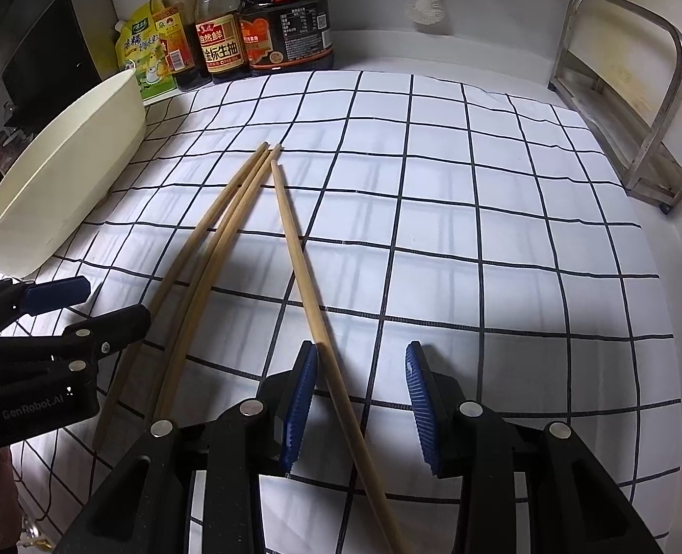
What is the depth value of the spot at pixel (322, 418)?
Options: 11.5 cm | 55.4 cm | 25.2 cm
11.5 cm
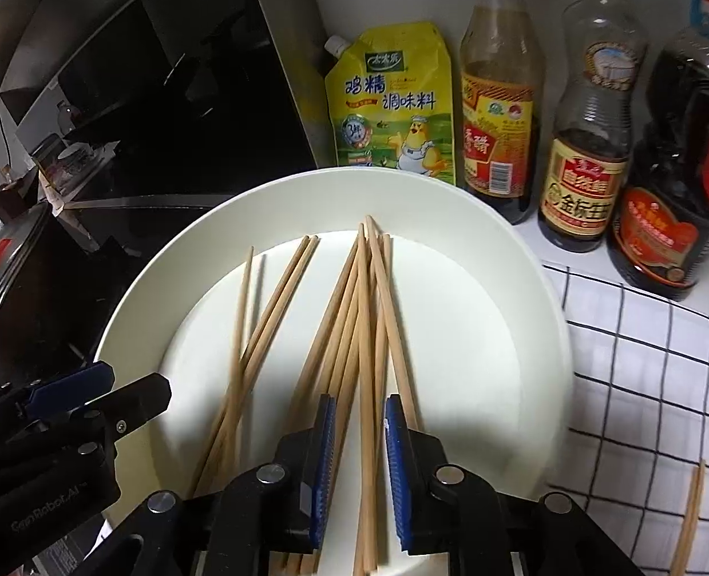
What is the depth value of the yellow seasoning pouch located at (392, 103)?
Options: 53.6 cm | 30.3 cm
30.3 cm
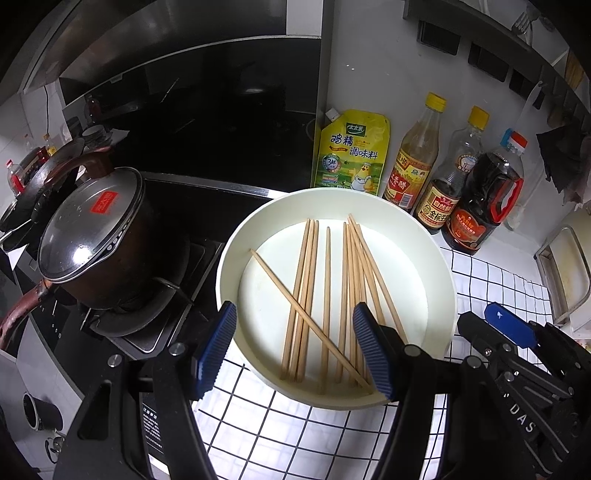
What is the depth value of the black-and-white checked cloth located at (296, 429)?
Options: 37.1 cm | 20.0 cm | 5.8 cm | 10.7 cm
20.0 cm
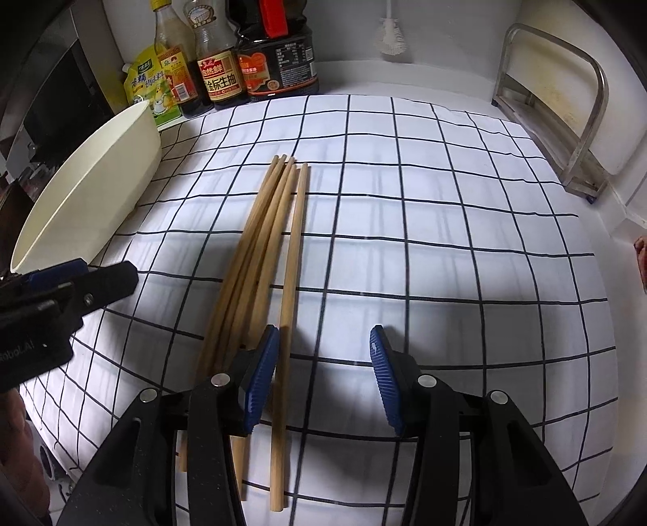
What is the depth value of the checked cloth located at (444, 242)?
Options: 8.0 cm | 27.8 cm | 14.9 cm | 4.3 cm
14.9 cm
